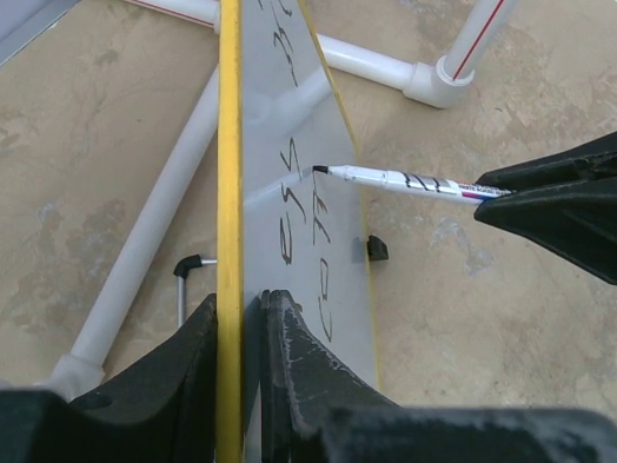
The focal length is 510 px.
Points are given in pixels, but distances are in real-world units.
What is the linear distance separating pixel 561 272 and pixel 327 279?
0.945 ft

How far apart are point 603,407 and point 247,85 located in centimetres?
39.8

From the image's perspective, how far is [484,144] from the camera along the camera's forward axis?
0.478m

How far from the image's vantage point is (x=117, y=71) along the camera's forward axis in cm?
46.3

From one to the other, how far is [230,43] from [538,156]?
40.5 cm

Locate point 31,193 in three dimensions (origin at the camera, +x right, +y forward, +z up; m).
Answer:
(-0.237, 0.415, 0.032)

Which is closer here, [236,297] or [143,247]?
[236,297]

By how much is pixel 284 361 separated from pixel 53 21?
51.1 centimetres

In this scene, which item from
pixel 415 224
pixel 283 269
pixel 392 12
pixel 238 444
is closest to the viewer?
pixel 238 444

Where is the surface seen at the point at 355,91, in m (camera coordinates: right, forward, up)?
(0.043, 0.482, 0.134)

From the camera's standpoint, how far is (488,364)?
0.411m

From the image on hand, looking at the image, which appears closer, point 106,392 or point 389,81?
point 106,392

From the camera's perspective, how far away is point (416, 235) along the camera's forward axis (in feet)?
1.445

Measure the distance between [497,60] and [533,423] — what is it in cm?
54.1

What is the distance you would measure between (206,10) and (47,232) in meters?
0.248

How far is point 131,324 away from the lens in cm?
39.0

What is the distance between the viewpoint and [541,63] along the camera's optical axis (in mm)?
516

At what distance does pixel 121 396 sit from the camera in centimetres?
7.2

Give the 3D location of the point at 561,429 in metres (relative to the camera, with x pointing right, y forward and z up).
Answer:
(0.016, 0.034, -0.013)

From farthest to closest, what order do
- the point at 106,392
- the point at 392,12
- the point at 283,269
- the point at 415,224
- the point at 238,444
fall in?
the point at 392,12, the point at 415,224, the point at 283,269, the point at 238,444, the point at 106,392

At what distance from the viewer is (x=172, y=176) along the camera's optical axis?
1.354ft

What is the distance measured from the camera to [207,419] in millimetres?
95

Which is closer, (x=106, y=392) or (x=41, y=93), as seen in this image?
(x=106, y=392)
